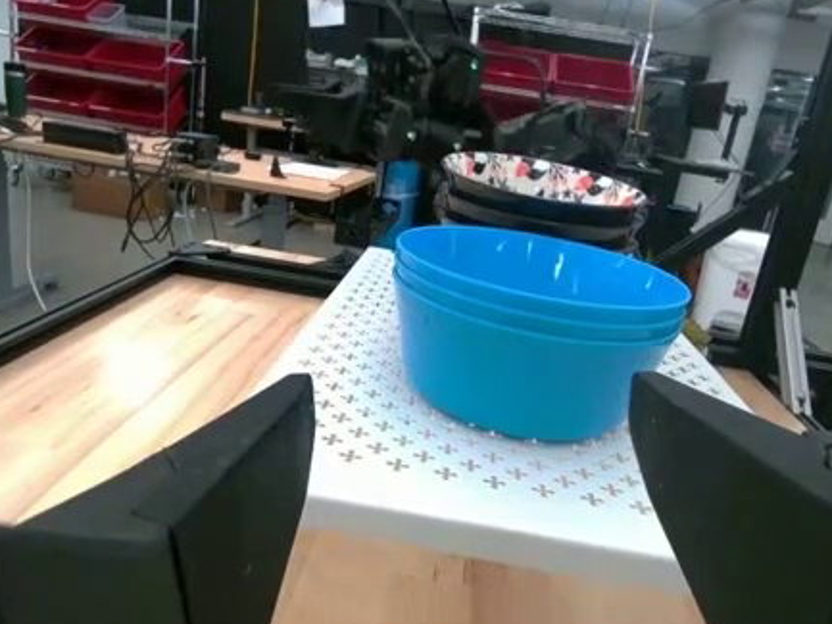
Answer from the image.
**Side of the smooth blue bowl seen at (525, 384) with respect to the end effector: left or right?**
right

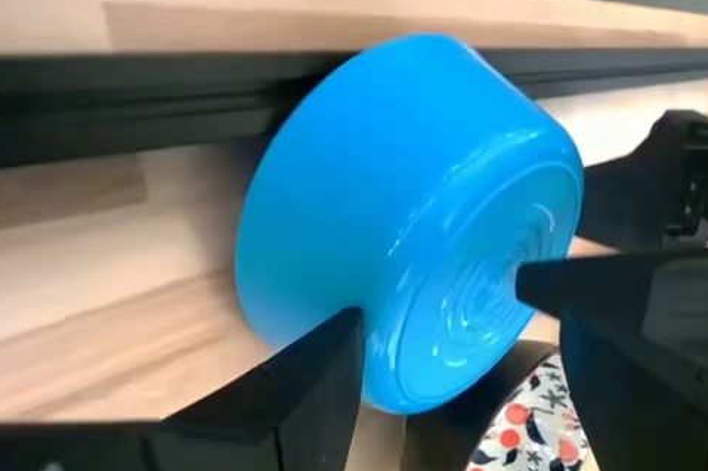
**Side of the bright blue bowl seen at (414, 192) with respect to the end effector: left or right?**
left

